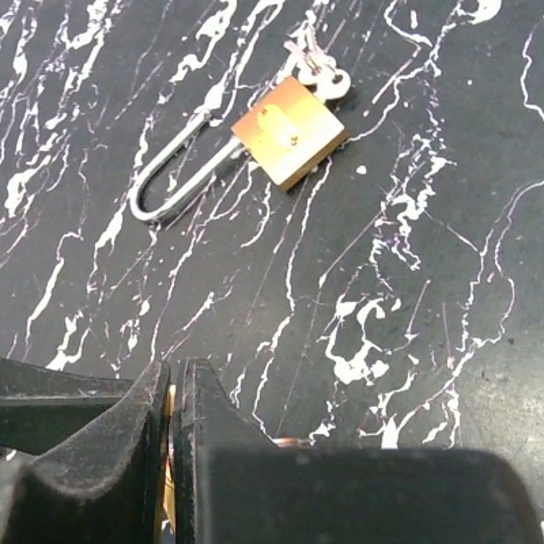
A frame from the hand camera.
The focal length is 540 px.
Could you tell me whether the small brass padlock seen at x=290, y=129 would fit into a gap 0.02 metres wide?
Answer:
no
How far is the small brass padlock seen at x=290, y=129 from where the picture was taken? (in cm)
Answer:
29 centimetres
